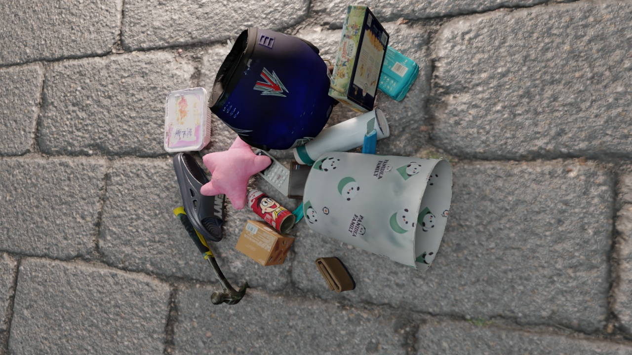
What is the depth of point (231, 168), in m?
1.108
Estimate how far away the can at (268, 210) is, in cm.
112.2
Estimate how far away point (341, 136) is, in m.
0.992
